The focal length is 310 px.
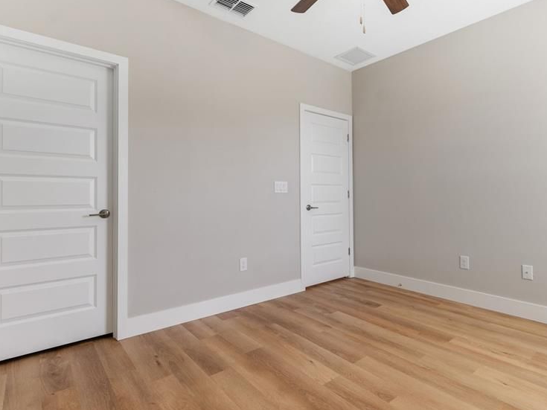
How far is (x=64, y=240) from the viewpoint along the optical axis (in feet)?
7.95

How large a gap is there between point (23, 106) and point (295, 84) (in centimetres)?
246

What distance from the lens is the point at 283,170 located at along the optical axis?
3489 millimetres

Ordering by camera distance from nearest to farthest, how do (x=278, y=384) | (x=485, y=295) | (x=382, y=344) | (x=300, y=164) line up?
(x=278, y=384) → (x=382, y=344) → (x=485, y=295) → (x=300, y=164)

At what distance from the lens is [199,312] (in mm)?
2893

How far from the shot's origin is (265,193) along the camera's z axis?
335cm

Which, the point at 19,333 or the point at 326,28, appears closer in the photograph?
the point at 19,333

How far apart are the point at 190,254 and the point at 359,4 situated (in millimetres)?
2691

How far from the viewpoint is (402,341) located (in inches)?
87.8

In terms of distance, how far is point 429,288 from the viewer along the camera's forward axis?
10.8 ft

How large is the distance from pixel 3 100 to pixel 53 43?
0.51 meters

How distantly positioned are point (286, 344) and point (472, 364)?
4.11 ft

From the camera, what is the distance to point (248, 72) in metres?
3.22

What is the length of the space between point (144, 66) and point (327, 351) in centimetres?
264

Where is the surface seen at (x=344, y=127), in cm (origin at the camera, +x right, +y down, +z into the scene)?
(98, -105, 410)

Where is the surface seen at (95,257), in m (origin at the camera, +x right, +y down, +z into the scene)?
(-1.35, 0.40, 2.55)

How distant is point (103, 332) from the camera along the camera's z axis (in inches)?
101

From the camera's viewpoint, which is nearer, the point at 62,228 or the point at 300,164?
the point at 62,228

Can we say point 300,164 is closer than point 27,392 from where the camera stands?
No

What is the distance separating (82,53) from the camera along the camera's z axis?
7.91 ft

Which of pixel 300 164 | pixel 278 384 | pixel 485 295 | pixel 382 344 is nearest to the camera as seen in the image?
pixel 278 384

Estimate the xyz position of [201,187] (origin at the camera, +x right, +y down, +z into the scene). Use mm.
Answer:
(-640, -166, 2930)

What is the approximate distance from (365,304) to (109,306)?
7.45 ft
